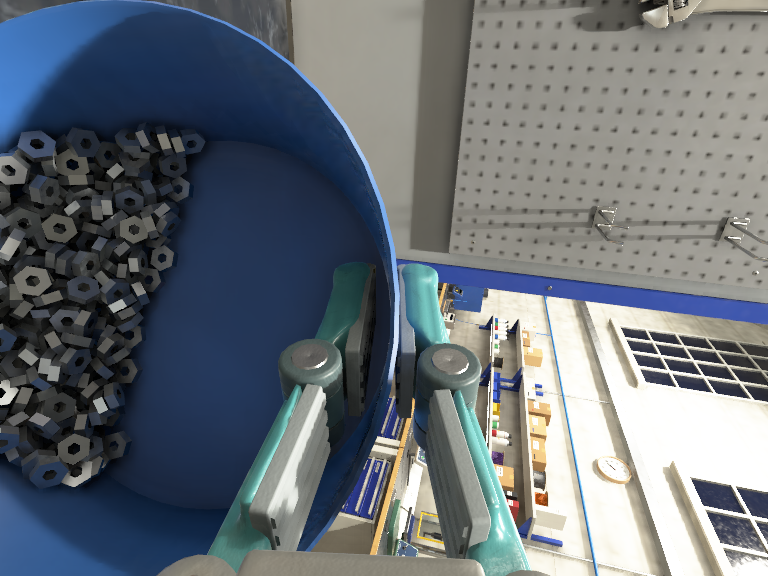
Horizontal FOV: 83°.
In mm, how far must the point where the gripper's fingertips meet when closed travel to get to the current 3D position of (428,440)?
45

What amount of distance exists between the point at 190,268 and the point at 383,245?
4.22 inches

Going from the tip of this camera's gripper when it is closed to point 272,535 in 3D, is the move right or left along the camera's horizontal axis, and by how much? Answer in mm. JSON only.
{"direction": "left", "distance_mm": 19}

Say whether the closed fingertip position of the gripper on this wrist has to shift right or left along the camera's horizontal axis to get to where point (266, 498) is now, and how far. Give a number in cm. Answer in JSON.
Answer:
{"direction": "left", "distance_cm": 2.0}

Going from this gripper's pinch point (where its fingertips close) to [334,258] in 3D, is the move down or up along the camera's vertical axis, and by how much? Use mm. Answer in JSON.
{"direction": "up", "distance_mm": 22}

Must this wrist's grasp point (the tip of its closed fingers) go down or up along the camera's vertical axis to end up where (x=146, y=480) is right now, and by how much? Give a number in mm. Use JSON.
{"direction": "down", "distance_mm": 70}

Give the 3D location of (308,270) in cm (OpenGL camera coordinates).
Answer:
(-3.1, 0.7, -17.9)

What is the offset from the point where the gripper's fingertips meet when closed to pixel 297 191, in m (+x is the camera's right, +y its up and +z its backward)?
(-0.037, 0.051, -0.047)

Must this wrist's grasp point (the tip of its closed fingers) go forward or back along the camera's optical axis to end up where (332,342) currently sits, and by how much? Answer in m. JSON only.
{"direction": "back", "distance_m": 0.027}

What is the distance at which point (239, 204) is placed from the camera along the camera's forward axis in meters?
0.185

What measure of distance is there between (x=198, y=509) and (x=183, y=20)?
0.559 feet

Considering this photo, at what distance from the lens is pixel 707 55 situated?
0.553 m

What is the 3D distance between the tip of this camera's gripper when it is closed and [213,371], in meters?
0.087

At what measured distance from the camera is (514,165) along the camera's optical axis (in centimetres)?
66.5

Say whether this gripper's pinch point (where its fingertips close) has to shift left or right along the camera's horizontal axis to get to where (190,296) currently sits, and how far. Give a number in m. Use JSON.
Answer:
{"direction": "left", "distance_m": 0.082}

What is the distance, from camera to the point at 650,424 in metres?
4.763

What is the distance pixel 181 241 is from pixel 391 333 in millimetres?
128

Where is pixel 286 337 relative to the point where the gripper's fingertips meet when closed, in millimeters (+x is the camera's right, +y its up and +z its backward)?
(-40, -11, -41)

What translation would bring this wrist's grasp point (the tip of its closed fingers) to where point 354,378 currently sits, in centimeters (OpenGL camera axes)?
(-0.8, -1.3, 2.6)

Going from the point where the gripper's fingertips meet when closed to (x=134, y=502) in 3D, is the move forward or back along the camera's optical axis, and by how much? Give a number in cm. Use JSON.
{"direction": "forward", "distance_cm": 3.3}
